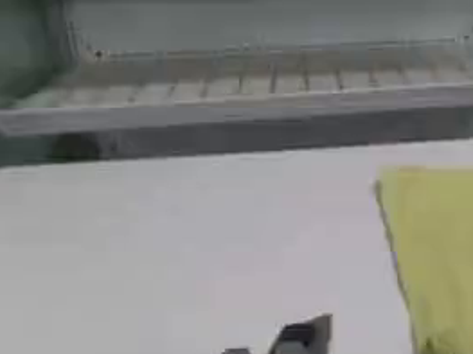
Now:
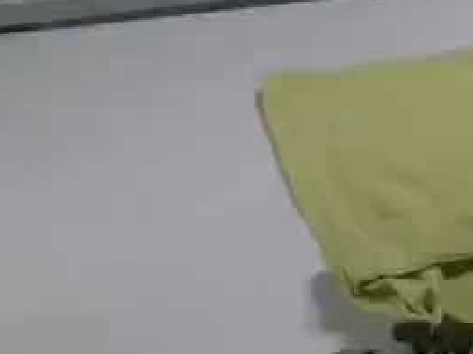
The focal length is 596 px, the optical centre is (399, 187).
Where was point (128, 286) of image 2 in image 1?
out of view
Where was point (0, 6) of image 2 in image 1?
[64, 112]
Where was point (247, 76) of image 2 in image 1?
[349, 250]
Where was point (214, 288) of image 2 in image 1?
out of view
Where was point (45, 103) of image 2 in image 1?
[101, 273]
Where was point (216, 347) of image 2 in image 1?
out of view
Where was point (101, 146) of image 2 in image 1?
out of view
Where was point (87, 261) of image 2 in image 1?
out of view
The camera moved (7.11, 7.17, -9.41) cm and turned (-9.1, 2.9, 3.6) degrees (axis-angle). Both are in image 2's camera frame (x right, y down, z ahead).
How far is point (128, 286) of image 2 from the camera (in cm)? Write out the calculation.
In image 1: out of view, so can't triangulate
Depth ≈ 26.7 cm
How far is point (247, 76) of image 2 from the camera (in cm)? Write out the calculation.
In image 1: (349, 250)
Lens distortion: small
With the camera's turn undone = (349, 250) rotated by (9.1, -2.9, -3.6) degrees = (320, 159)
Parallax in y = 159 - 76 = 83 px
Pixels from centre = 159 - 187 = -28 px
Depth = (focal length × move down - pixels from centre × move ahead) / parallax = (596 × 7.17 - (-28) × (-9.41)) / 83 = (4273.32 - 263.48) / 83 = 4009.84 / 83 = 48.3 cm
